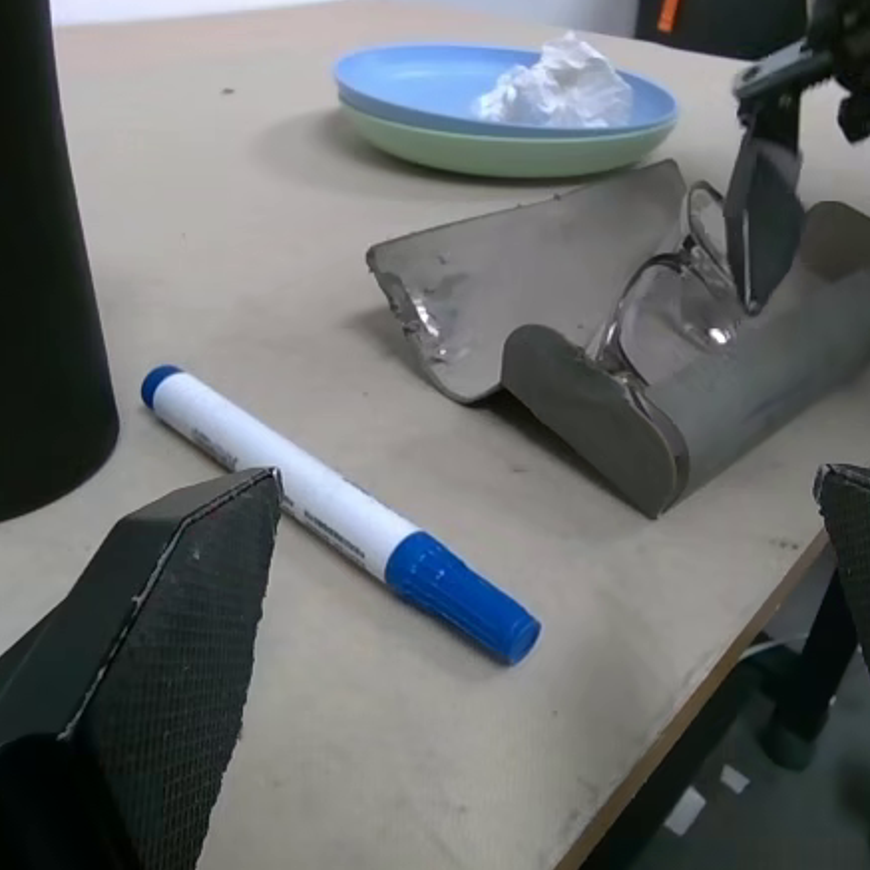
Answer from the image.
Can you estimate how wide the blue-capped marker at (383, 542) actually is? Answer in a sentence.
It's about 0.5 in across.
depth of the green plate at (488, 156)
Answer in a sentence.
The camera is 14.0 in from the green plate at (488, 156).
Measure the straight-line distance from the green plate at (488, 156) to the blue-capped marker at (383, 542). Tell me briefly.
Somewhere around 9.8 in.
